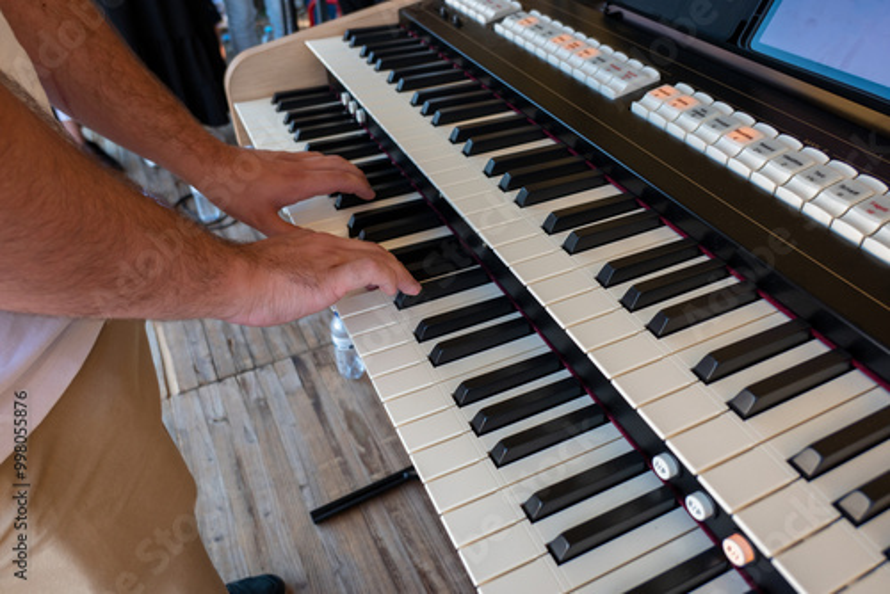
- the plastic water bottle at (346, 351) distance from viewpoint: 45.9 inches.
